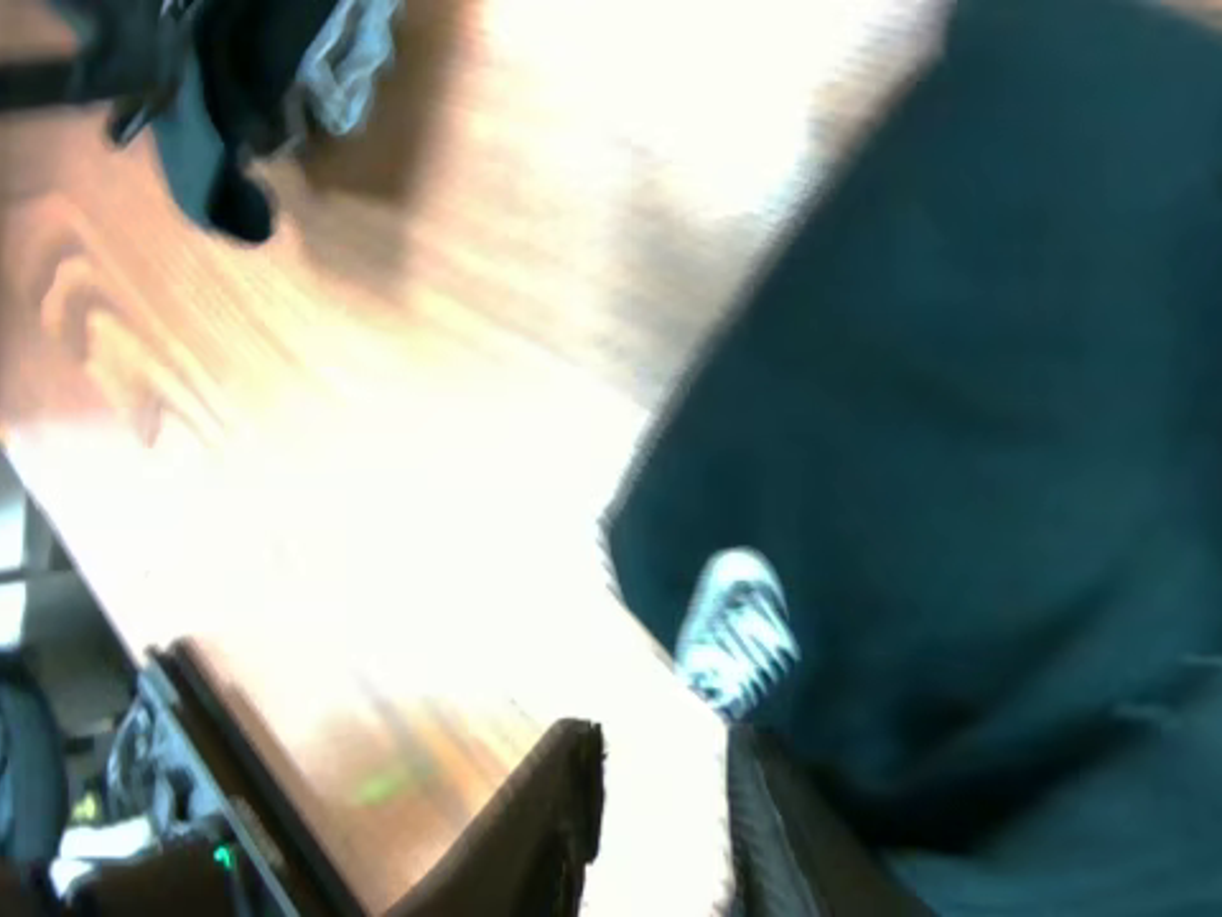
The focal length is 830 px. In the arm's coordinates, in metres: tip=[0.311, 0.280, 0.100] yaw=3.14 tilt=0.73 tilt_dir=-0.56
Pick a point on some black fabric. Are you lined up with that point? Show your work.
Black fabric: at (1075, 424)
Where the gripper would land if lowered vertically: (940, 604)
Error right in the image: about 0.024 m
Error up in the image: about 0.037 m
Image right, in the arm's axes = (cos(yaw), sin(yaw)) = (cos(3.14), sin(3.14)) = (-1.000, 0.002)
Image up, in the arm's axes = (-sin(yaw), cos(yaw)) = (-0.002, -1.000)
Move = error right * image right + error up * image up = 0.024 * (-1.000, 0.002) + 0.037 * (-0.002, -1.000) = (-0.024, -0.037) m
New position = tip + move = (0.311, 0.280) + (-0.024, -0.037) = (0.287, 0.243) m
Distance to move = sqrt((-0.024)^2 + (-0.037)^2) = 0.044 m
Lined up (within 0.02 m)? 0.044 >= 0.02, so no
